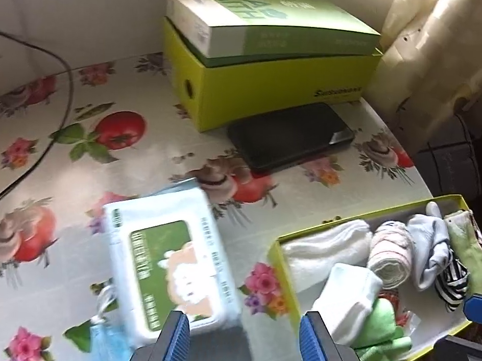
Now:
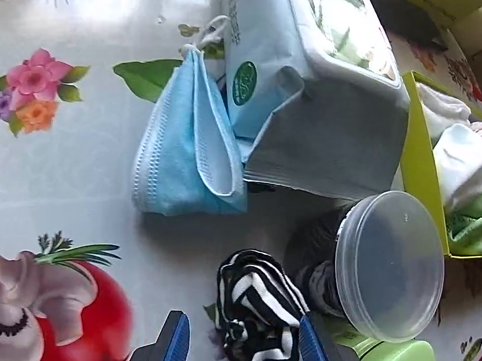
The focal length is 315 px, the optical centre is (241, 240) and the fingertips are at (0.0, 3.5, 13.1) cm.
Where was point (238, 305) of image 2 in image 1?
out of view
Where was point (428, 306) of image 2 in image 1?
out of view
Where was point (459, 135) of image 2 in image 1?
[338, 275]
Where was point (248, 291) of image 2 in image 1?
out of view
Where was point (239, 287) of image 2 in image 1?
out of view
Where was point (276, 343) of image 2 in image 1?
out of view
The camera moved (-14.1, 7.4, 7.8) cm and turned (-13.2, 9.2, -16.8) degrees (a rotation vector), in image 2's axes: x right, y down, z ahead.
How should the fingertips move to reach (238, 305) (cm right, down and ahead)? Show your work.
In image 1: out of view, so can't triangulate
Estimated depth ≈ 13.7 cm
Right of the camera = (x − centre x) × depth / focal length = (238 − 241) × 13.7 / 315 = -0.1 cm
Down from the camera = (y − centre y) × depth / focal length = (305 − 240) × 13.7 / 315 = 2.8 cm
From the fingertips = (right, down, depth) − fingertips = (-0.1, 2.8, 13.7) − (0.0, 3.5, 13.1) = (-0.1, -0.7, 0.6) cm
Between the fingers? maybe
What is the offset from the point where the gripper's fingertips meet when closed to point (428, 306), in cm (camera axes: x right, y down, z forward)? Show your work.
In image 1: out of view, so can't triangulate
Estimated depth ≈ 13.6 cm
Right of the camera ≈ 9.4 cm
Down from the camera ≈ 3.3 cm
From the fingertips = (right, down, depth) − fingertips = (9.4, 3.3, 13.6) − (0.0, 3.5, 13.1) = (9.4, -0.2, 0.5) cm
Between the fingers? no
